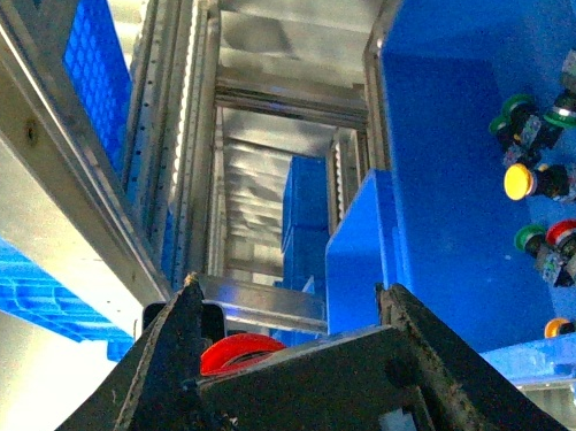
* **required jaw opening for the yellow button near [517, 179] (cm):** 2.9
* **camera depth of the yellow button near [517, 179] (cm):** 46.6
